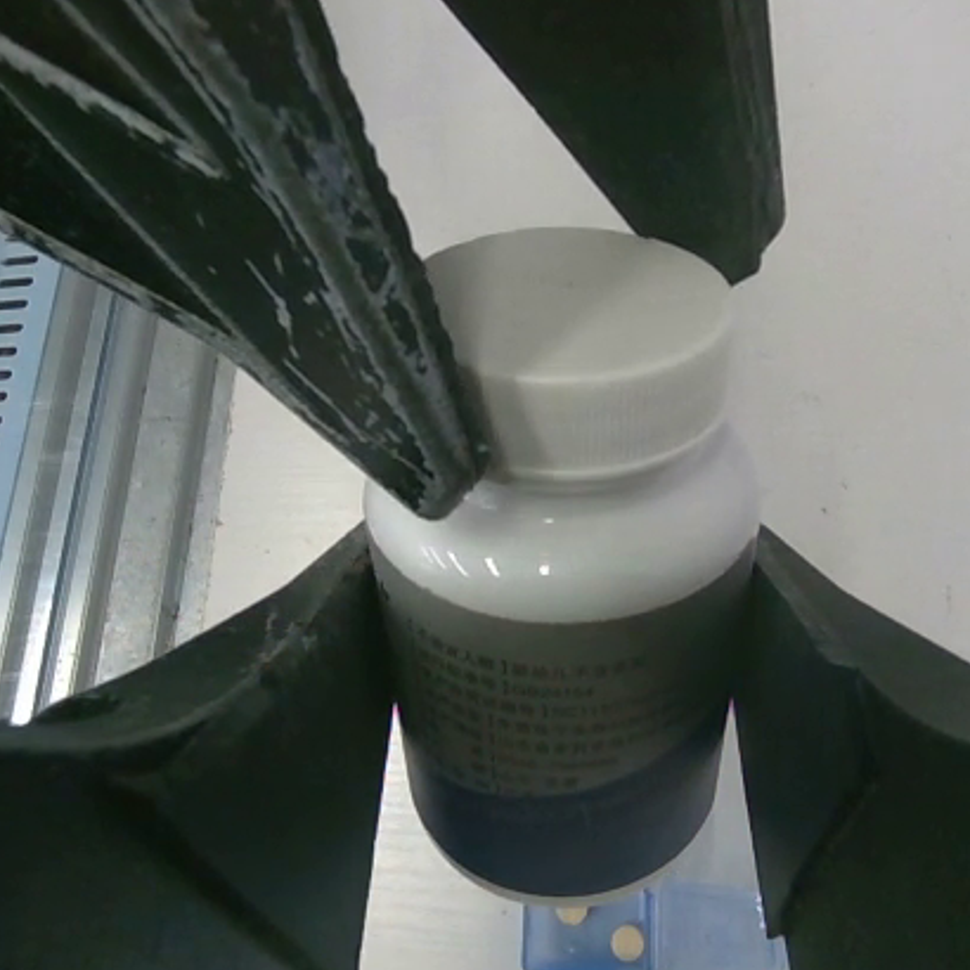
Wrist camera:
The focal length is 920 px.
the white bottle measured width (millimeters): 45
the white ribbed cap camera depth (millimeters): 98
dist the white bottle seen at (x=564, y=611) to the white ribbed cap seen at (x=590, y=334) (millimeters): 30
the white bottle span (millimeters): 91
depth of the white bottle (millimeters): 101
